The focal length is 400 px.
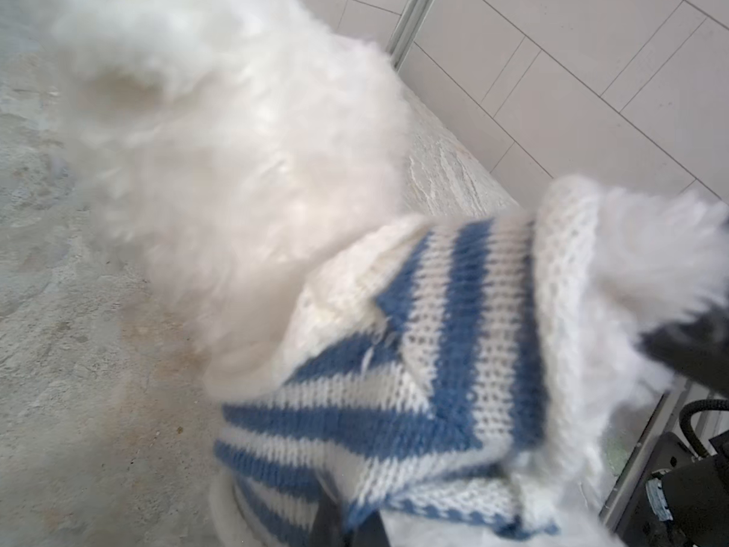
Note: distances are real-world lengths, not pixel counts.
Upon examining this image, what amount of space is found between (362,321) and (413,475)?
30 millimetres

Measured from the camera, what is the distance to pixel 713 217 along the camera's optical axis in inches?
3.06

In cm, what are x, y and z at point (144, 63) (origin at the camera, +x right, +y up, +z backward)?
(-4.8, 4.3, -8.7)

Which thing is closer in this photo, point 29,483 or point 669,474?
point 29,483

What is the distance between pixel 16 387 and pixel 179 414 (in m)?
0.086

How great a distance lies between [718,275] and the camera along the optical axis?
0.075 meters

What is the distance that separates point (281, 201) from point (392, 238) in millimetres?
31

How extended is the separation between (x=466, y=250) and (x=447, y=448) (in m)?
0.036

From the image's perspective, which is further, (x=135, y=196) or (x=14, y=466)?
(x=14, y=466)

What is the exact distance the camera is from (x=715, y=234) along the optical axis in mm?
77

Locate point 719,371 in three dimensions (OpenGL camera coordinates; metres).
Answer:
(0.077, -0.020, -0.091)

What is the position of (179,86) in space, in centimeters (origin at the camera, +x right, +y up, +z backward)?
(-4.2, 4.0, -9.1)

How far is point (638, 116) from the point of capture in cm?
61.6

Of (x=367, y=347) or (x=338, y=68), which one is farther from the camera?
(x=338, y=68)

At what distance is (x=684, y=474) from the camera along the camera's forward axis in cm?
36.6

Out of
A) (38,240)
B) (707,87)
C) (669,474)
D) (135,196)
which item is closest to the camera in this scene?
(135,196)

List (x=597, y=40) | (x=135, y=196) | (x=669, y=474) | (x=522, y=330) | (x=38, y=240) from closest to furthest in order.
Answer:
(x=522, y=330), (x=135, y=196), (x=38, y=240), (x=669, y=474), (x=597, y=40)

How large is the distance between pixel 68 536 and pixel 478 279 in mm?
230

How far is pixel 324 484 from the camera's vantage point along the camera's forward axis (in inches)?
3.45

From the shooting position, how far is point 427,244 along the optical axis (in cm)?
9.0

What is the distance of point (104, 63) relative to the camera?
0.086 metres

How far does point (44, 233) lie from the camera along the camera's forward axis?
0.895ft

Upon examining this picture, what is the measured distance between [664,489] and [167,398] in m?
0.429
